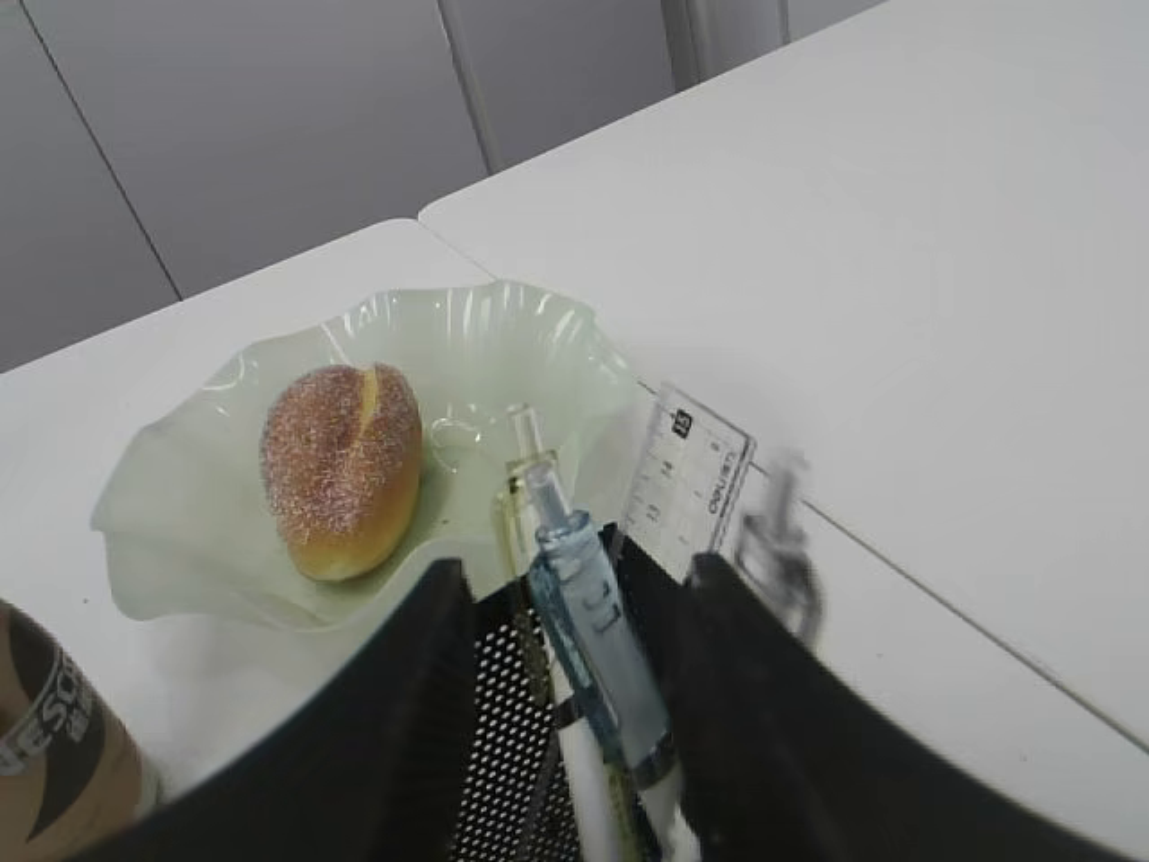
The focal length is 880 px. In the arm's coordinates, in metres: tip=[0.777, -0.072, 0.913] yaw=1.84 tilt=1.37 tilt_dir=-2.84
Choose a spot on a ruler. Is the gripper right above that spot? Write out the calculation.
Ruler: pixel (695, 457)
Going straight down, the gripper lands at: (631, 830)
Offset right in the picture ≈ 0.022 m
Offset up in the picture ≈ 0.046 m
Picture right, in the arm's axes = (cos(yaw), sin(yaw)) = (cos(1.84), sin(1.84)) = (-0.266, 0.964)
Picture up, in the arm's axes = (-sin(yaw), cos(yaw)) = (-0.964, -0.266)
Move = offset right × picture right + offset up × picture up = 0.022 × (-0.266, 0.964) + 0.046 × (-0.964, -0.266) = (-0.050, 0.009) m
Target = tip + move = (0.777, -0.072) + (-0.050, 0.009) = (0.727, -0.063) m
Distance to move = √((-0.050)² + 0.009²) = 0.051 m
Lined up (within 0.02 m)? 0.051 ≥ 0.02, so no
